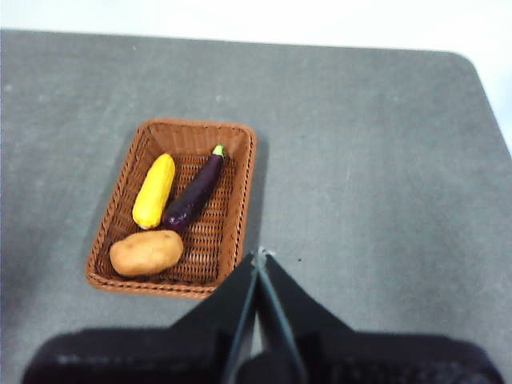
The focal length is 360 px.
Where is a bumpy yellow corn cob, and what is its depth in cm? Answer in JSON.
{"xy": [154, 190], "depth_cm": 52.2}
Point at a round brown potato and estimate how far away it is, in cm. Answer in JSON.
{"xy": [146, 252], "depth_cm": 45.5}
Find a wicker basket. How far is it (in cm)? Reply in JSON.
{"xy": [210, 238], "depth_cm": 53.2}
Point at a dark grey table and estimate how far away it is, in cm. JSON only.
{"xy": [368, 160], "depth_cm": 63.5}
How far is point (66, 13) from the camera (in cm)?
77.6
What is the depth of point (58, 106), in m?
0.677
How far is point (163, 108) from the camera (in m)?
0.686
